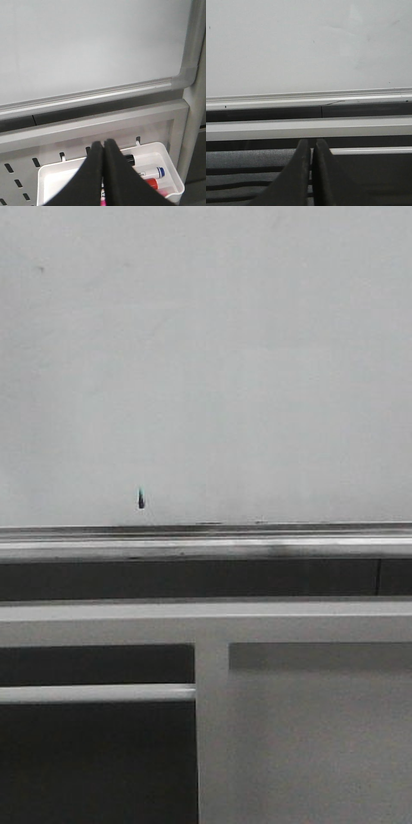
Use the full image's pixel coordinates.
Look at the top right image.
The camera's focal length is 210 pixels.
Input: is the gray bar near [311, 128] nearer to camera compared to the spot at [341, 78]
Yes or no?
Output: No
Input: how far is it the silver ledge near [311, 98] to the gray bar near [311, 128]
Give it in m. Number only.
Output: 0.048
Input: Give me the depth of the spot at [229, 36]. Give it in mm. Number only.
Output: 216
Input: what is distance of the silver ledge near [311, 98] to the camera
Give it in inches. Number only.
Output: 10.2
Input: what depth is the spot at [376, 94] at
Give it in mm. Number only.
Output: 251
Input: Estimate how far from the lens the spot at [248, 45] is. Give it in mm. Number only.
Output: 221
